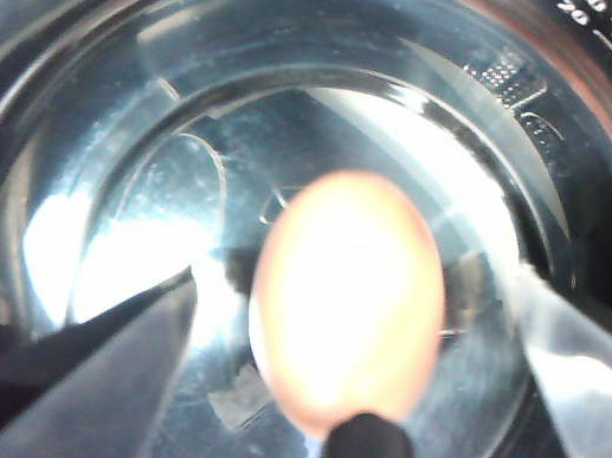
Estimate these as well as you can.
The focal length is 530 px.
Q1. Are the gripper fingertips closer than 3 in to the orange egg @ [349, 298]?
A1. yep

